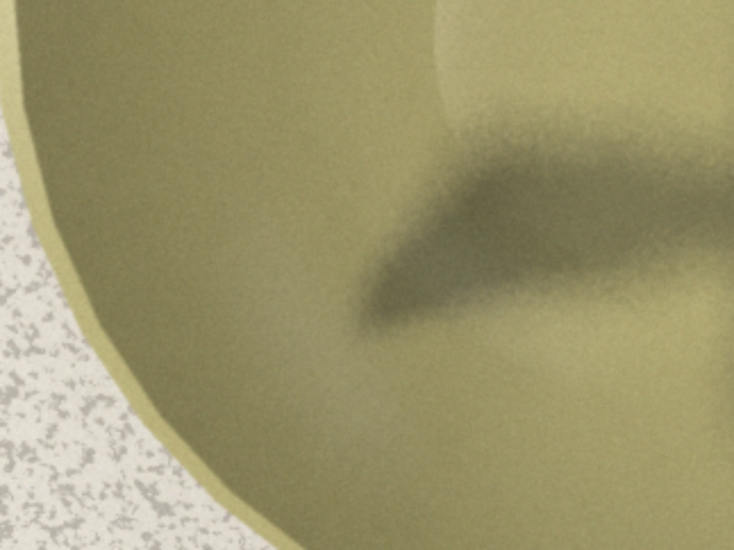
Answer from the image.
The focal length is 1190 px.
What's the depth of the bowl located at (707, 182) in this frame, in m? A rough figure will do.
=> Approx. 0.20 m.
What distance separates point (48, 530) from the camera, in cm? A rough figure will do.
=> Approx. 25 cm.
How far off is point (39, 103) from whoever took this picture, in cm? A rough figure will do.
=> Approx. 17 cm.
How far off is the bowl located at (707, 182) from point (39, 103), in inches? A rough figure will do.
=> Approx. 4 in.
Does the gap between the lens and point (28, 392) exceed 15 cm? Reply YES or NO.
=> YES.
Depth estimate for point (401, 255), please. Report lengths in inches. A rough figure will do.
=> Approx. 8 in.
